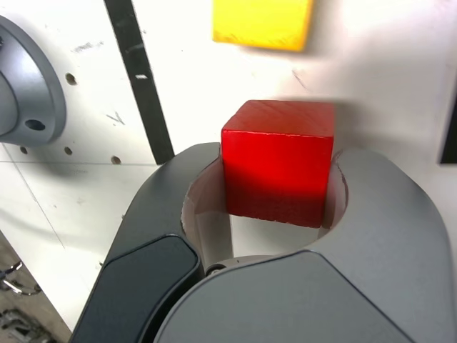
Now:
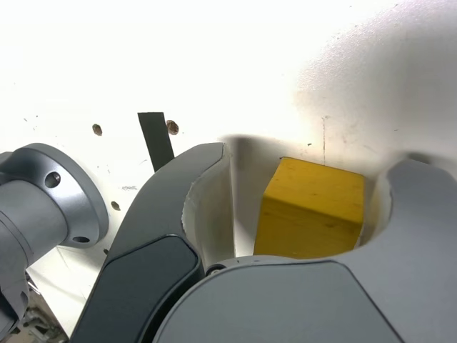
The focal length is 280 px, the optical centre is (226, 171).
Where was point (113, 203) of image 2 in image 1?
[68, 76]
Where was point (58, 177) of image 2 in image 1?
[1, 42]
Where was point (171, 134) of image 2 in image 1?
out of view
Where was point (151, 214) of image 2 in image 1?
on the gripper
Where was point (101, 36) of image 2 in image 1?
out of view
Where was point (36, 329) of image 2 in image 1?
[17, 330]
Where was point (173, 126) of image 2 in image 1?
out of view
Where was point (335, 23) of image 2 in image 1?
out of view
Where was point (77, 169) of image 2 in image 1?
[22, 34]
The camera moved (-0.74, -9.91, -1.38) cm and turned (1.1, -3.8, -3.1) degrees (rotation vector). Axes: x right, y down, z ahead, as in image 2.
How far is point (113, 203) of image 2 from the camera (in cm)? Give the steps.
Match in image 1: (68, 76)
Lens distortion: small
Corrected for the turn = (68, 76) rotated by (-1.1, 3.8, 3.1) degrees = (97, 77)
Disparity in y = 77 - 203 = -126 px
Pixels from centre = 77 - 171 = -94 px
Depth = (focal length · move down - pixels from centre · move ahead) / disparity = (280 · (-9.91) - (-94) · (-1.38)) / (-126) = (-2774.8 - 129.72) / (-126) = -2904.52 / (-126) = 23.1 cm
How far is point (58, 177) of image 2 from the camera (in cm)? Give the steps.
Match in image 1: (1, 42)
Lens distortion: small
Corrected for the turn = (1, 42) rotated by (-1.1, 3.8, 3.1) degrees = (38, 44)
Disparity in y = 44 - 177 = -133 px
Pixels from centre = 44 - 171 = -127 px
Depth = (focal length · move down - pixels from centre · move ahead) / disparity = (280 · (-9.91) - (-127) · (-1.38)) / (-133) = (-2774.8 - 175.26) / (-133) = -2950.06 / (-133) = 22.2 cm
